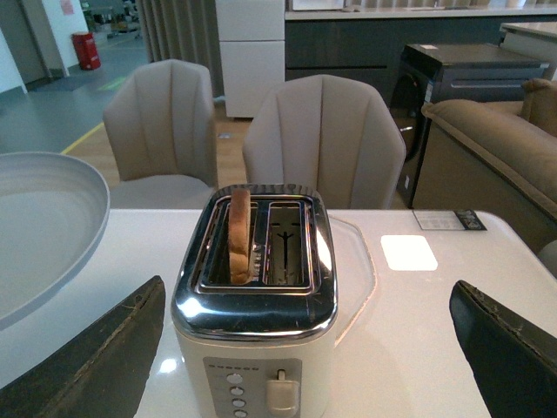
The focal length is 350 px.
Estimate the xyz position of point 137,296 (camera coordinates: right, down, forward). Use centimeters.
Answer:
(-3.6, 2.1, 8.8)

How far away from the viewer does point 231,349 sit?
0.27m

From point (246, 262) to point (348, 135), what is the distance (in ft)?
2.86

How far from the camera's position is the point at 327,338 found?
0.949 ft

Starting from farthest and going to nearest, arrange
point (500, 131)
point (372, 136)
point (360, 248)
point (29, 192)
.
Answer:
point (500, 131)
point (372, 136)
point (360, 248)
point (29, 192)

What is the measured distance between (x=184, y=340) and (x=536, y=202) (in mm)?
1162

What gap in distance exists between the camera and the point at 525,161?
1.12 metres

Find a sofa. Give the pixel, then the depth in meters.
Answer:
(496, 148), 1.250 meters

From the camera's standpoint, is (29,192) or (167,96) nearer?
(29,192)

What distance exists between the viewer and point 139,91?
1331 mm

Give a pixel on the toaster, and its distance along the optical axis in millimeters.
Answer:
(258, 340), 270 millimeters

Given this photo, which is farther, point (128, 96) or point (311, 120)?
point (128, 96)

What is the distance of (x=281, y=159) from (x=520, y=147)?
0.81 m

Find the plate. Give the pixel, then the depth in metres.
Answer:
[43,226], 0.294 metres

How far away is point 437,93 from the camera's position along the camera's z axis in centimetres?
177.1

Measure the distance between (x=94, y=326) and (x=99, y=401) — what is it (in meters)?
0.02

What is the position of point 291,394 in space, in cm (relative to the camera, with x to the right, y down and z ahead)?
(1.1, 14.6, 27.8)

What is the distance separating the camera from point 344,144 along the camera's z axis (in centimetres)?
112.4

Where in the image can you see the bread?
(240, 233)

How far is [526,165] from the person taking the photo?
3.625ft

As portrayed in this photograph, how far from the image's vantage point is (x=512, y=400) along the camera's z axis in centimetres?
7.7
